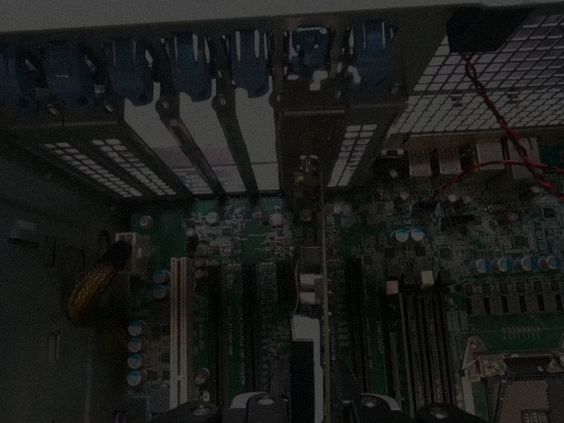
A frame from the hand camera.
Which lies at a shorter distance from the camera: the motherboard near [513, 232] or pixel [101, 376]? Pixel [101, 376], by the look of it.
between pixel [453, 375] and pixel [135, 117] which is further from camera Pixel [453, 375] sits farther back.
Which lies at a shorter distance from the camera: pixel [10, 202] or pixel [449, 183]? Going with pixel [10, 202].
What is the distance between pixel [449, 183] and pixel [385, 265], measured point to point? Approximately 60 millimetres.
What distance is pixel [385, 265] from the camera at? Roughly 230 millimetres.
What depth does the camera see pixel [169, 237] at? Pixel [169, 237] sits about 238 millimetres away.
